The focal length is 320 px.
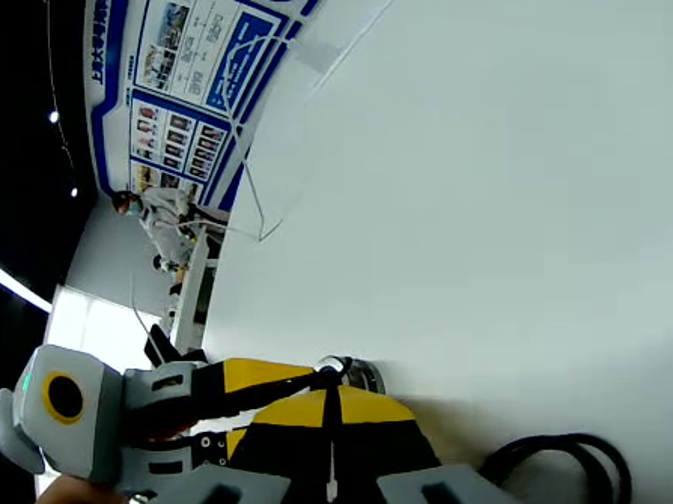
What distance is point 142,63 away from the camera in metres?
1.964

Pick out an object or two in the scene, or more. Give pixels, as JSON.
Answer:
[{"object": "loose rubber ring", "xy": [568, 440]}]

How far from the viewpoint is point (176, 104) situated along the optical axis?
242.6 cm

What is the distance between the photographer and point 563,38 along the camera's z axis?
0.277ft

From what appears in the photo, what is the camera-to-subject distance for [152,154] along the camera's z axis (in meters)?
3.051

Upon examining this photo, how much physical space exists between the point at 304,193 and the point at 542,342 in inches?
10.41

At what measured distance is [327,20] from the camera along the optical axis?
58.9cm

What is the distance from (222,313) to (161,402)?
15.61 inches

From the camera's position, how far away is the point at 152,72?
206.6 cm

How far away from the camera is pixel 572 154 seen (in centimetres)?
8.1

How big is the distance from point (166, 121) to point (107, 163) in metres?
1.335

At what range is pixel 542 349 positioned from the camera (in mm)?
76

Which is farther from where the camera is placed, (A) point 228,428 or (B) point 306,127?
(B) point 306,127

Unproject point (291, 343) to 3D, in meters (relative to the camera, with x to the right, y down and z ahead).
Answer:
(-0.034, 0.069, 0.231)

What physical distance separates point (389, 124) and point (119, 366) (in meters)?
4.410

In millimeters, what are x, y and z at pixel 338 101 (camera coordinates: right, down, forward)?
(2, -159, 311)

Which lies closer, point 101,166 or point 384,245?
point 384,245

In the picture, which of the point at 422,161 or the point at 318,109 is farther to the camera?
the point at 318,109
